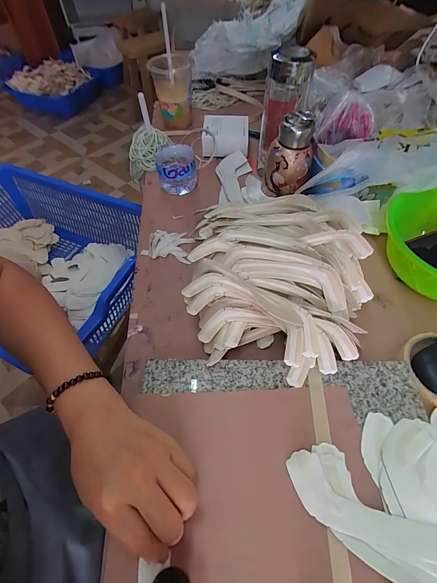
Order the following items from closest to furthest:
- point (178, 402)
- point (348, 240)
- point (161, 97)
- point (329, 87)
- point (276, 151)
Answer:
point (178, 402) < point (348, 240) < point (276, 151) < point (329, 87) < point (161, 97)

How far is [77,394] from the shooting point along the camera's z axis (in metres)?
0.27

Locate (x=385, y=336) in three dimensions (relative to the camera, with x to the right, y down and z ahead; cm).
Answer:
(21.7, 5.9, 38.7)

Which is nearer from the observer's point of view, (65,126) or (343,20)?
(343,20)

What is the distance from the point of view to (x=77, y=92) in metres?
2.23

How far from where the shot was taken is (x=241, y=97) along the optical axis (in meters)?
0.76

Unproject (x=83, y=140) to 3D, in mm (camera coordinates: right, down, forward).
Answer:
(-914, -1022, 2022)

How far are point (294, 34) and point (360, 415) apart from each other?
82.3 centimetres

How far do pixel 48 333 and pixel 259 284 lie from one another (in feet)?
0.78

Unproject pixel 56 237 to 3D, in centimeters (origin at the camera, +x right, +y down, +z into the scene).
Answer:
(-43.7, -14.5, 80.2)

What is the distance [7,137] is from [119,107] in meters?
0.81

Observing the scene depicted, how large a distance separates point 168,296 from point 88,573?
291 mm

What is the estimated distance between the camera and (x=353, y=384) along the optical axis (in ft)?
1.06

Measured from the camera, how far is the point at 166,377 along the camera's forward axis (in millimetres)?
332

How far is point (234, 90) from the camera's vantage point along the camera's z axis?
0.77 metres

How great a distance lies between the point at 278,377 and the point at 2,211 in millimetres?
892

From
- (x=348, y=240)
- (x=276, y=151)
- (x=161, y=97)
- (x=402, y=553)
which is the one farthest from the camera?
(x=161, y=97)

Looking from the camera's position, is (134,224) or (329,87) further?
(134,224)

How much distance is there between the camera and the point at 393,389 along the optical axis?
32.0 centimetres

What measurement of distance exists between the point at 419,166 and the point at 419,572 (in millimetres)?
434

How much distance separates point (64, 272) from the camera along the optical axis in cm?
74.7

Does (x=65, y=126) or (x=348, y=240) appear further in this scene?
(x=65, y=126)

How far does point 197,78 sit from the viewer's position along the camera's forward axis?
2.701 ft
